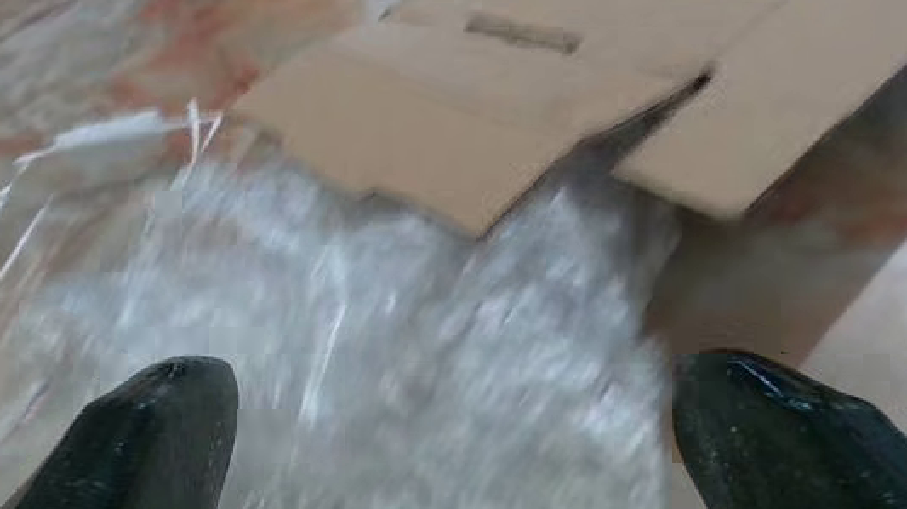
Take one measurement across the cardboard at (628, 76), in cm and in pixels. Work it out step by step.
Real size ≈ 15.1 cm
Edge pixels: (271, 76), (890, 76)
Size in pixels = 890 - 271 = 619 px
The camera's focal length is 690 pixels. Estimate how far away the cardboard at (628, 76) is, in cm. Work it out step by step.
Depth = focal length × real size / size in pixels = 690 × 15.1 / 619 = 16.8 cm
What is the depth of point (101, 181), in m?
0.285
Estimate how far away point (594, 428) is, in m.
0.099
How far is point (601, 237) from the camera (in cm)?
12.3
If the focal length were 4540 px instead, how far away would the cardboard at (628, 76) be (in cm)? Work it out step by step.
Depth = focal length × real size / size in pixels = 4540 × 15.1 / 619 = 110.7 cm
